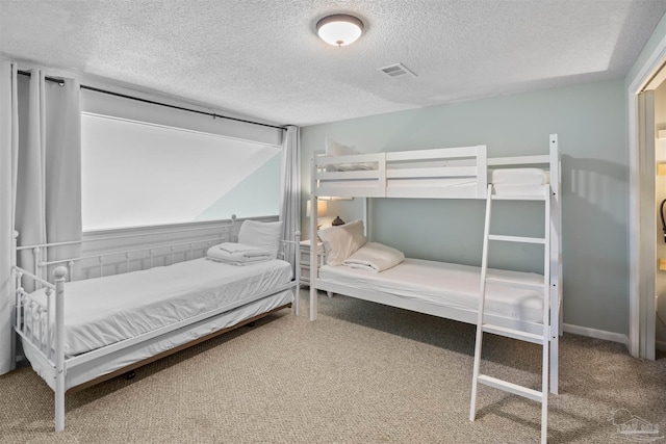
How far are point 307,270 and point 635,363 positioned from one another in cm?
345

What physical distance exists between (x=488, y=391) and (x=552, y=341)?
1.81 ft

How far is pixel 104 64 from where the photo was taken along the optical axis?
2852 mm

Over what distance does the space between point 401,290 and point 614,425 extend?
5.25 ft

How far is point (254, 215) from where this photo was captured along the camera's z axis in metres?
5.21

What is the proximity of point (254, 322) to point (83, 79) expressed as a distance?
2.79m

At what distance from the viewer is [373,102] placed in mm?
4047

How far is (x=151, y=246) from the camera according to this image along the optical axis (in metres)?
3.85

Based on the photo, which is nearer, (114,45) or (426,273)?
(114,45)

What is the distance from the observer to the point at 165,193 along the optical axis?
4.11 m

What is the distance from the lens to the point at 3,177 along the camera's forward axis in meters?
2.62

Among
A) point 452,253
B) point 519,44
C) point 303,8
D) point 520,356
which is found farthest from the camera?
point 452,253

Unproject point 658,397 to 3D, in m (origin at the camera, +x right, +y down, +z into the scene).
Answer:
(2.17, 1.17, 2.36)

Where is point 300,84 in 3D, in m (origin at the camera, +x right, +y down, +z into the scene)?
(-0.31, -1.32, 3.40)

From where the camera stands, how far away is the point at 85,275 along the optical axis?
335 cm

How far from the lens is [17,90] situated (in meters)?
2.78

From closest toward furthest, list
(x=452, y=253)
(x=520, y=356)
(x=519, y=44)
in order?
(x=519, y=44)
(x=520, y=356)
(x=452, y=253)

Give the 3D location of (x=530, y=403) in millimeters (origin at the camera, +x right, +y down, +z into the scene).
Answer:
(1297, 1198, 2330)

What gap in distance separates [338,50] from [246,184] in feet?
9.73

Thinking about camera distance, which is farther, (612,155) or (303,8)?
(612,155)

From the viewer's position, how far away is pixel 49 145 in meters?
3.01

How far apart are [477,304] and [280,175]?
12.1 feet
